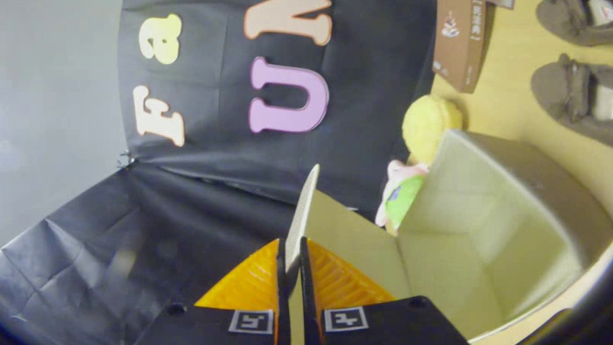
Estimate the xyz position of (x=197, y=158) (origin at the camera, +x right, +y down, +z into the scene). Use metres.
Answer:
(-0.519, -0.066, 1.117)

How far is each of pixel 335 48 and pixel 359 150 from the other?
1.515 ft

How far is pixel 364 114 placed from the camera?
0.890 m

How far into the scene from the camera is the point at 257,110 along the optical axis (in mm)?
930

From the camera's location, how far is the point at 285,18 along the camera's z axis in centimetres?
69.8

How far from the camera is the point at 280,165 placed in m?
1.070

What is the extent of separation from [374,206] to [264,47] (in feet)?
3.000

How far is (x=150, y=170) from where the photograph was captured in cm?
107.2

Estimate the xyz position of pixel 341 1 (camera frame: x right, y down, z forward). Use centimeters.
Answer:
(12.7, -64.3, 63.5)

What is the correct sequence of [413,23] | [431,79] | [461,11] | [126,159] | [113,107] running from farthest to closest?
[126,159], [113,107], [431,79], [413,23], [461,11]

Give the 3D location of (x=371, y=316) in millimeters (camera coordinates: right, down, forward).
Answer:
(23, 59, 72)

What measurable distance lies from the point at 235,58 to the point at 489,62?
0.821 meters

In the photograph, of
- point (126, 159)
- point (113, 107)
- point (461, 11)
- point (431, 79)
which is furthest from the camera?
point (126, 159)

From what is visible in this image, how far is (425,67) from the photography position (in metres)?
0.743

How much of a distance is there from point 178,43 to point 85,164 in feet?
3.464

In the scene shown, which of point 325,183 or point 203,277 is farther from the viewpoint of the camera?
point 325,183

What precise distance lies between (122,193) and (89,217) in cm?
21.9

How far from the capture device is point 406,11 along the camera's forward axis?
621 mm

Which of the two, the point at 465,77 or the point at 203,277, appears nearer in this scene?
the point at 465,77

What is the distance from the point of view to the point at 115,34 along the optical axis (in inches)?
29.17

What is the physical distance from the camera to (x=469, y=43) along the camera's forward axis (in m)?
0.361

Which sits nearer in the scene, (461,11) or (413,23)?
(461,11)

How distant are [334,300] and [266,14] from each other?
922 mm
